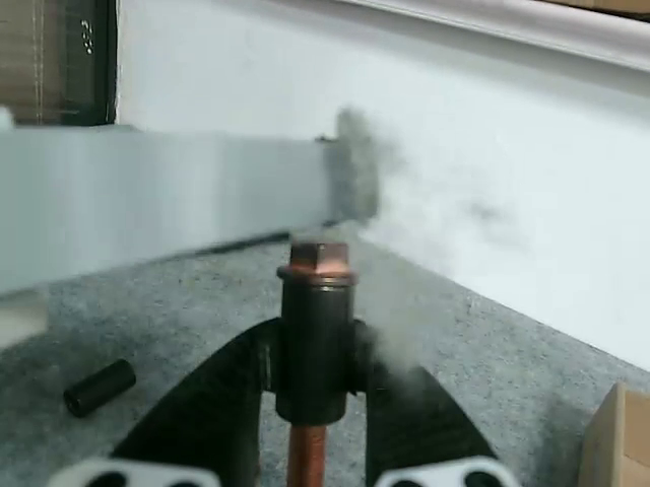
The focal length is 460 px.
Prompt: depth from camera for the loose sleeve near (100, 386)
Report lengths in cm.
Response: 25.3 centimetres

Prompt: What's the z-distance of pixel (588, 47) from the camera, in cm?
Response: 35.4 centimetres

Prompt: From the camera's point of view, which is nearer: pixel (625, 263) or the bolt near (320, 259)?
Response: the bolt near (320, 259)

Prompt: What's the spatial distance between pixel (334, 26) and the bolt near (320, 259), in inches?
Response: 17.4 inches

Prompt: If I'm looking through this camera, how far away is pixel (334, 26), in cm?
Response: 48.2 centimetres

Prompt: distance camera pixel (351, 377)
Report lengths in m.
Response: 0.110 metres

